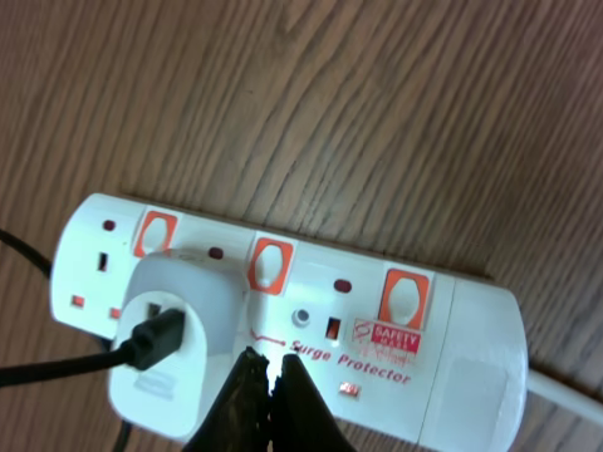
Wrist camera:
Who's closer to the camera, the spot at pixel column 478, row 88 or the spot at pixel column 172, row 187? the spot at pixel column 478, row 88
Which is nearer in depth, the spot at pixel column 211, row 172 or the spot at pixel column 244, row 301? the spot at pixel column 244, row 301
Estimate the real-world distance between the spot at pixel column 104, row 172 and the spot at pixel column 484, row 139. (Unit: mm) No need to be exact. 184mm
Using depth, how far is the spot at pixel column 478, row 88 from the spot at pixel column 172, row 187 in mm? No need to be exact. 146mm
